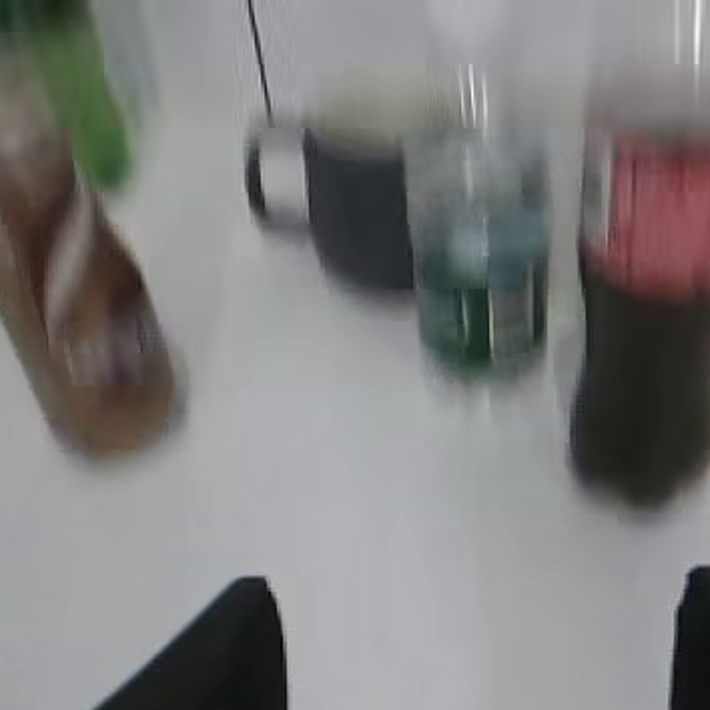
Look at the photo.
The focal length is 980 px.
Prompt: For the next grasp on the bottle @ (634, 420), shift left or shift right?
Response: Right.

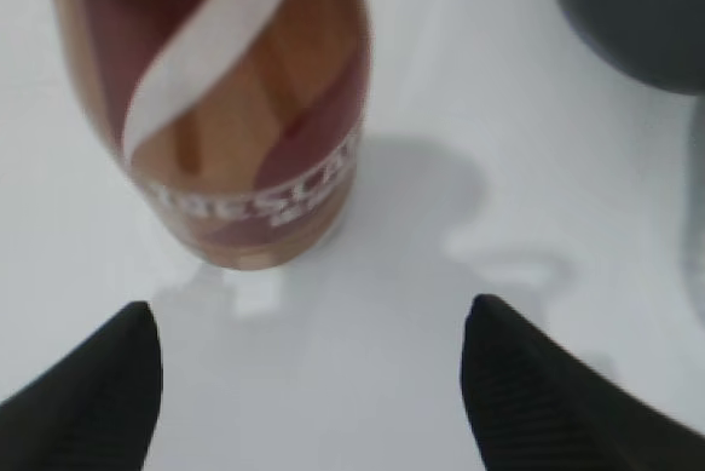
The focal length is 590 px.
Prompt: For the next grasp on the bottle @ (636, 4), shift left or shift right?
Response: Right.

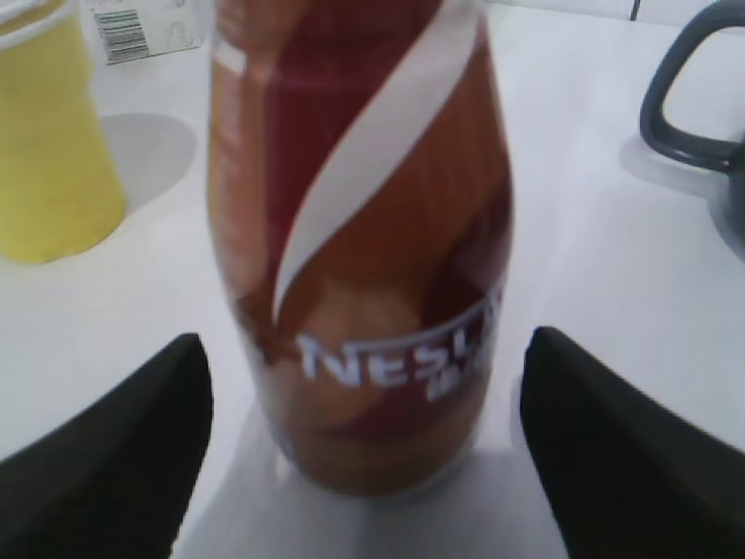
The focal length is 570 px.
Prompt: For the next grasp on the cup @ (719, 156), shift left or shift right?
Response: Right.

